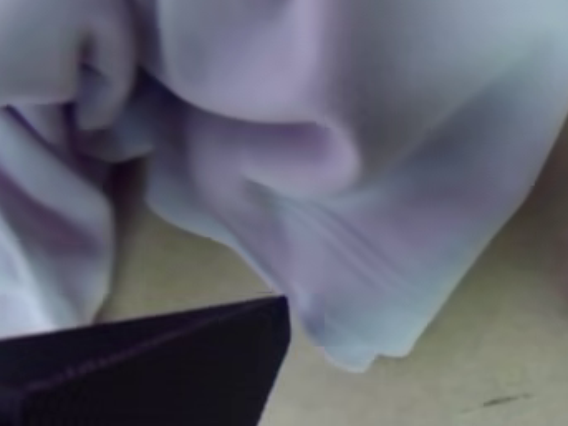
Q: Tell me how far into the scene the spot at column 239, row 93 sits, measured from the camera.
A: 11.0cm.
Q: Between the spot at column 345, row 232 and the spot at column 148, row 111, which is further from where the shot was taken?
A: The spot at column 148, row 111.
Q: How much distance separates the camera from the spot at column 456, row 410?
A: 12.1cm.
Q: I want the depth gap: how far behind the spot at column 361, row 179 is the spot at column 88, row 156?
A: 3.8cm.
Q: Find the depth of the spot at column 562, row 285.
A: 11.3cm.
